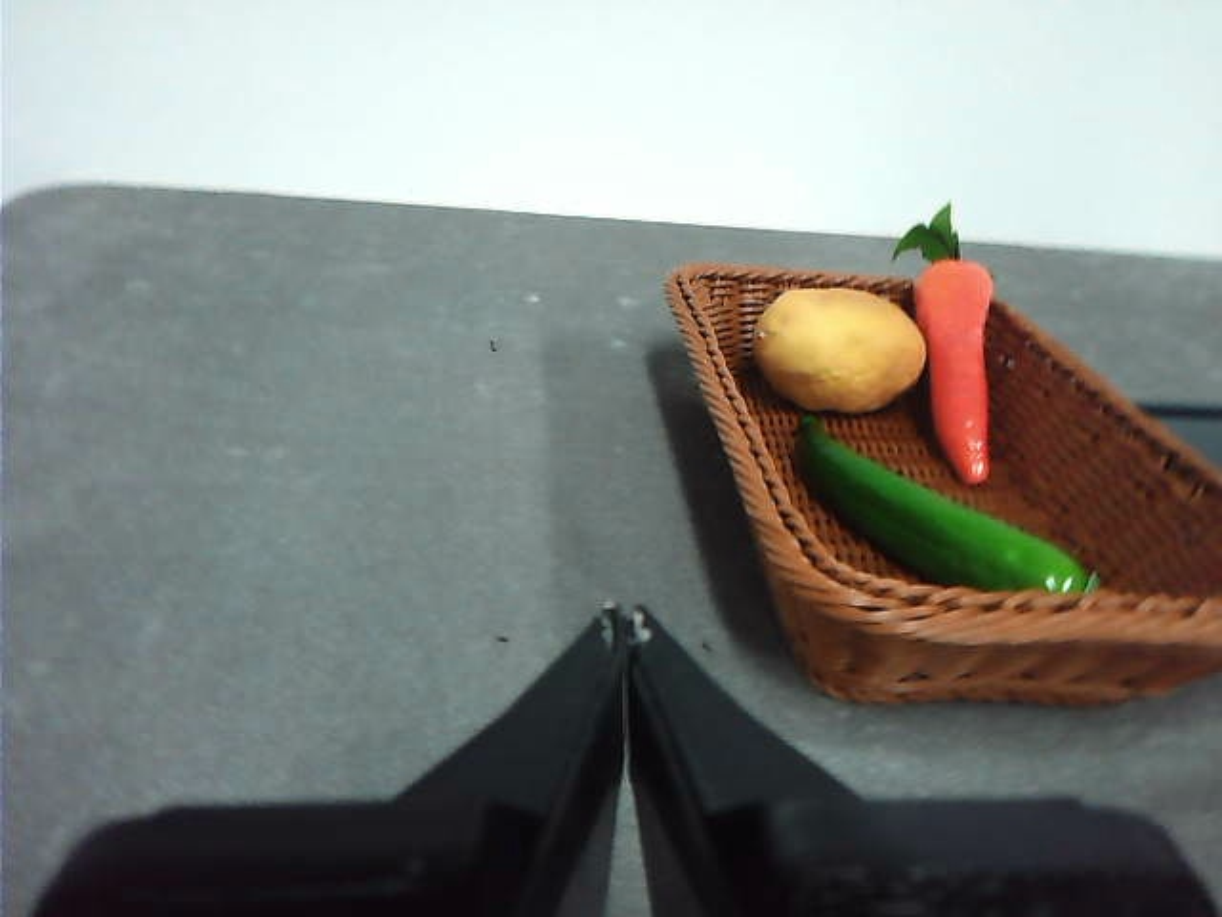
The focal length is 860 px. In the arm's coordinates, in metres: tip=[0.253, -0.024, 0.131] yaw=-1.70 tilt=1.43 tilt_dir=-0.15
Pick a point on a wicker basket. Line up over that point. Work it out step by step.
Wicker basket: pixel (764, 497)
Where the gripper would land: below the picture
Offset right in the picture ~ 0.055 m
Offset up in the picture ~ 0.143 m
Picture right, in the arm's axes = (cos(yaw), sin(yaw)) = (cos(-1.70), sin(-1.70)) = (-0.129, -0.992)
Picture up, in the arm's axes = (-sin(yaw), cos(yaw)) = (0.992, -0.129)
Move = offset right * picture right + offset up * picture up = 0.055 * (-0.129, -0.992) + 0.143 * (0.992, -0.129) = (0.135, -0.073) m
Target = tip + move = (0.253, -0.024) + (0.135, -0.073) = (0.388, -0.097) m
Length of the move = sqrt(0.135**2 + (-0.073)**2) = 0.153 m
Lined up already (within 0.02 m)? 0.153 >= 0.02, so no
